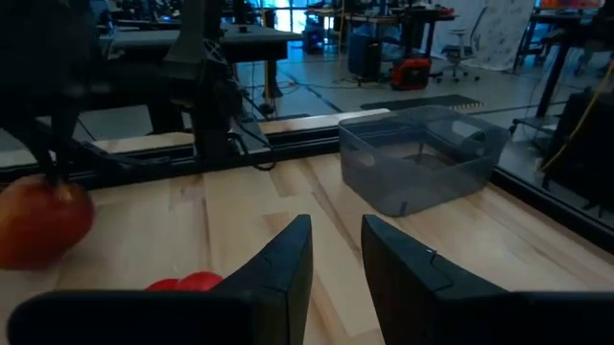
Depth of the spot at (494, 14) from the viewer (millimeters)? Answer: 4362 mm
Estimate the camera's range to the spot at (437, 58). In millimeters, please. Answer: 4655 mm
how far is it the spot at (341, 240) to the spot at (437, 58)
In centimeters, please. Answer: 504.0 cm
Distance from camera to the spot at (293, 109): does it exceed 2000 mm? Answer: Yes
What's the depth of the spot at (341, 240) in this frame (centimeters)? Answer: 33.3 cm
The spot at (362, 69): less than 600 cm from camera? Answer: Yes
